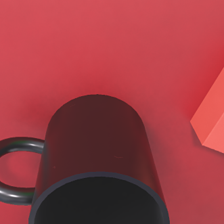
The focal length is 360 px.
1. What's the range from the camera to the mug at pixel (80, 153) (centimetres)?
Its depth is about 19.3 centimetres.
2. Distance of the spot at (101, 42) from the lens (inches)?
I'd estimate 9.4 inches.
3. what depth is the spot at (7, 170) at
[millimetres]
Depth: 282 millimetres.
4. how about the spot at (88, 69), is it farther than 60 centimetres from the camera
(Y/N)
N
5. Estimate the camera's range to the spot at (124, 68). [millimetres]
Somewhere near 249 millimetres.
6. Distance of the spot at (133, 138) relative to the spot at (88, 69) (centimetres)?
6.1 centimetres
